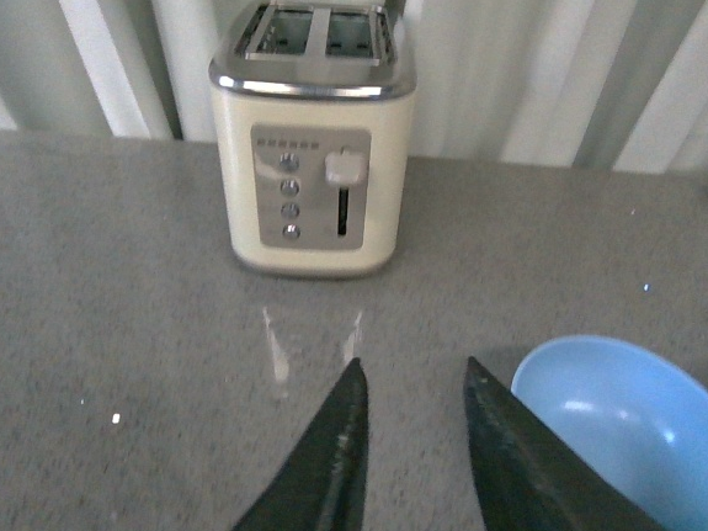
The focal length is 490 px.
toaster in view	Yes.
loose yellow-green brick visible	No.
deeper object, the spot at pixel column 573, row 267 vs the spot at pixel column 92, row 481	spot at pixel column 573, row 267
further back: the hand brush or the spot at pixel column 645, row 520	Can't see any hand brush.
